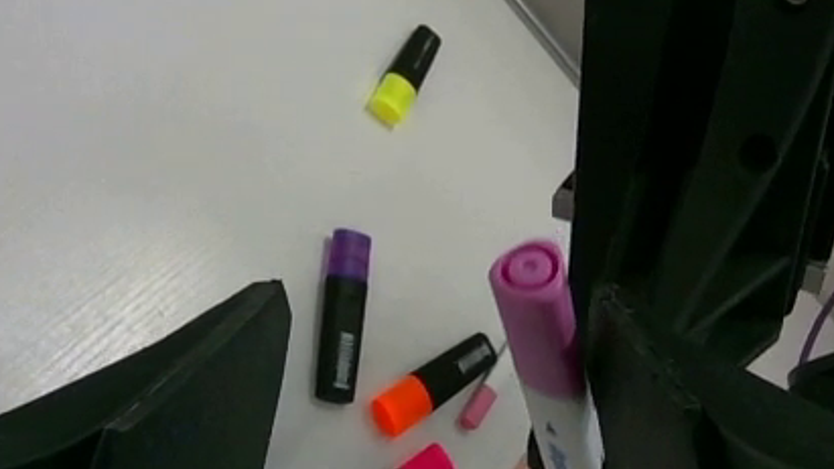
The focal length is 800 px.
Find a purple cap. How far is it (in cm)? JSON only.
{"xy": [528, 277], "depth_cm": 13.1}
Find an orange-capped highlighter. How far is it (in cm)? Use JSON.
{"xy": [414, 394], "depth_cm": 47.6}
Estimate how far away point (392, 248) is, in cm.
53.2
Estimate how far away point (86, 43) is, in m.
0.45
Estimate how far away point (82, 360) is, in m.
0.38
